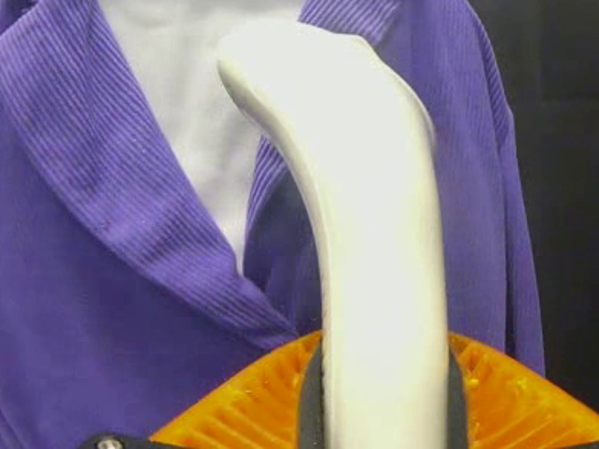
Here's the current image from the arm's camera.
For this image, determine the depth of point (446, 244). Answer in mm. 262 millimetres
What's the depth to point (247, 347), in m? 0.237 metres
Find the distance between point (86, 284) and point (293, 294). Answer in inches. 4.0 inches
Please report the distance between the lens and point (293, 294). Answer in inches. 9.7 inches
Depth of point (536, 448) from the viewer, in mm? 82 millimetres
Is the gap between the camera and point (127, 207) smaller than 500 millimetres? yes
